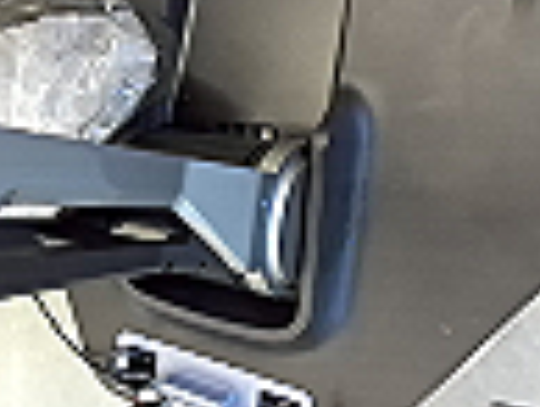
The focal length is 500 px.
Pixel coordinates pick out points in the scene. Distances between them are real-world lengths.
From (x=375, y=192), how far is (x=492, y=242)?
0.092m

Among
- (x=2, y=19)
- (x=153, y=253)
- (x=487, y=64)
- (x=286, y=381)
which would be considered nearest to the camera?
(x=2, y=19)

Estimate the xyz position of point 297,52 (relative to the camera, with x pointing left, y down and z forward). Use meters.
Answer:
(-0.026, -0.142, 0.470)

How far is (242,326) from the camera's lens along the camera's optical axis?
441 millimetres

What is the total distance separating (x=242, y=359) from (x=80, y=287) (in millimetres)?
217

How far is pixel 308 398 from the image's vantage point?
44.0 cm

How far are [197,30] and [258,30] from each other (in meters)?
0.073

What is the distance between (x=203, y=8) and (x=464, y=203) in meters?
0.330

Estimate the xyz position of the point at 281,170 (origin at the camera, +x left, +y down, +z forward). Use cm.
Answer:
(-0.8, -2.5, 37.8)

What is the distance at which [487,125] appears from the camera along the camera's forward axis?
14.72 inches

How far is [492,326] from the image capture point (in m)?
0.376

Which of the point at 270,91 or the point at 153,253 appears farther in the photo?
the point at 270,91

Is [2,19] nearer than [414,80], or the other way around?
[2,19]

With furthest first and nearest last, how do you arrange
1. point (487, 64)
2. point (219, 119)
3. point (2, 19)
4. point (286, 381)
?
point (219, 119) > point (286, 381) > point (487, 64) > point (2, 19)

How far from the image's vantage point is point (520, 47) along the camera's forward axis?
0.364m

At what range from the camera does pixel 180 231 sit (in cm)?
33.4

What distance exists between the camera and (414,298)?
1.298 ft

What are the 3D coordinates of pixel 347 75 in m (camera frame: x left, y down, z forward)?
(-0.064, -0.106, 0.411)

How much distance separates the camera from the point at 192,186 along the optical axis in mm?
319

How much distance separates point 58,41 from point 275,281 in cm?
22.3

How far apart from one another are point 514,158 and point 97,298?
44.1 centimetres

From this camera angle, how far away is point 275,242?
37.4cm

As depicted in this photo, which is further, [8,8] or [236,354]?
[236,354]
